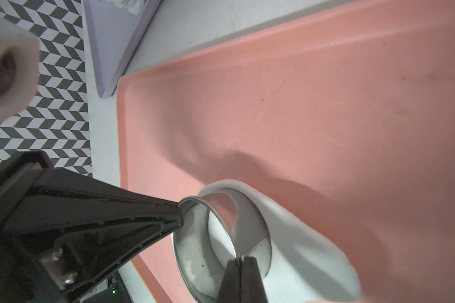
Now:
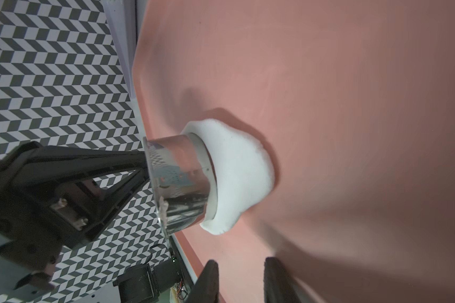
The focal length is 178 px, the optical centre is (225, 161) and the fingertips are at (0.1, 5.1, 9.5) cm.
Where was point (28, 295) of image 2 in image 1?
out of view
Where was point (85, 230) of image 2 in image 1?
[69, 290]
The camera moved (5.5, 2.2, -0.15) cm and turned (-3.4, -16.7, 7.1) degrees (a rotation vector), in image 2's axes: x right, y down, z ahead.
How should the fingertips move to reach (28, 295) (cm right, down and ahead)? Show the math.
Match in image 1: out of view, so can't triangulate
Depth by eye ≈ 12.3 cm
Right of the camera ≈ -13.7 cm
Down from the camera ≈ 8.6 cm
Offset = (right, down, depth) − fingertips = (-13.7, 8.6, 12.3) − (0.1, 5.1, 9.5) = (-13.8, 3.5, 2.8) cm
Between the fingers? no
